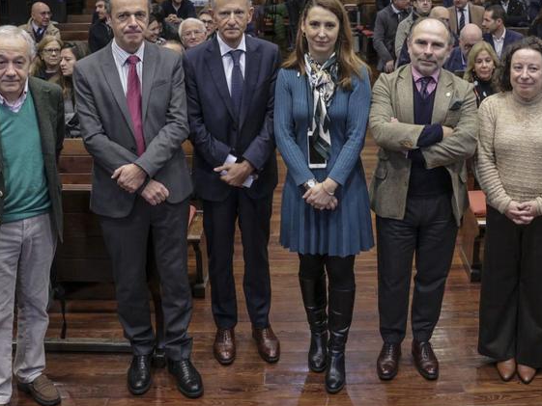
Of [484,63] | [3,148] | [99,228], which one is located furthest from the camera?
[484,63]

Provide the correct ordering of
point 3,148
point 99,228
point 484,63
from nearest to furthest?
point 3,148, point 99,228, point 484,63

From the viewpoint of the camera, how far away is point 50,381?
11.3 ft

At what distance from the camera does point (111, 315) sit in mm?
4122

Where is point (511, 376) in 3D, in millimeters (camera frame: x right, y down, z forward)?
(944, 683, 3425)

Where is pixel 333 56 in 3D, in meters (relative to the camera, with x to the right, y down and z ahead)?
(0.22, -0.52, 3.14)

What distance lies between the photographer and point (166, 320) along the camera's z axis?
340 cm

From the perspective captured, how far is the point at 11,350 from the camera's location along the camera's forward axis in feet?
10.5

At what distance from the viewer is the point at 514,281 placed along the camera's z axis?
131 inches

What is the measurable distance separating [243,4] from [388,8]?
5.62 metres

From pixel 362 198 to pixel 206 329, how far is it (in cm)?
113

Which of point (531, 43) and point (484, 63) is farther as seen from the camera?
point (484, 63)

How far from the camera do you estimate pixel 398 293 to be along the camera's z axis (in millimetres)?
3348

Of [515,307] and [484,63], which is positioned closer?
[515,307]

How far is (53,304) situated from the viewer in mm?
4198

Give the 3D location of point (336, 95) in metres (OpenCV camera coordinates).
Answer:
(0.23, -0.38, 3.12)

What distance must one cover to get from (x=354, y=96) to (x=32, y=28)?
529 cm

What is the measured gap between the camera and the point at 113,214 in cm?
320

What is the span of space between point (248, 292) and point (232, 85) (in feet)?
2.85

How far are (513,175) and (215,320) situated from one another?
136cm

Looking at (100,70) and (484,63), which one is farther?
(484,63)

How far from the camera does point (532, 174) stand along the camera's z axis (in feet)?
10.2

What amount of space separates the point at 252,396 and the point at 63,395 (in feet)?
2.38
